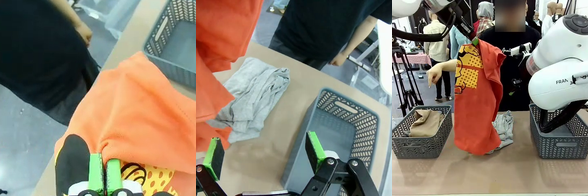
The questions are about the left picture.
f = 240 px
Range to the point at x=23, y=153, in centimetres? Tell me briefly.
About 181.0cm.
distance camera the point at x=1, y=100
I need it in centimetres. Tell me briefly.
Estimated at 209.1cm.
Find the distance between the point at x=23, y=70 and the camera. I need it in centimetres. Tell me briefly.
Somewhere near 66.4cm.
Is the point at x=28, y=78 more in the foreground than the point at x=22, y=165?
Yep
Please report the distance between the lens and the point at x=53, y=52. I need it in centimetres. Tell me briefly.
Maybe 70.9cm.
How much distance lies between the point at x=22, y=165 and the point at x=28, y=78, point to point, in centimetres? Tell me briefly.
Roughly 129.4cm.
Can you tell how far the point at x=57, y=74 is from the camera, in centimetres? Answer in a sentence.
It's 75.6cm away.
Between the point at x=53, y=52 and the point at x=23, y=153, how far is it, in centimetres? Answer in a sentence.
The distance is about 132.5cm.
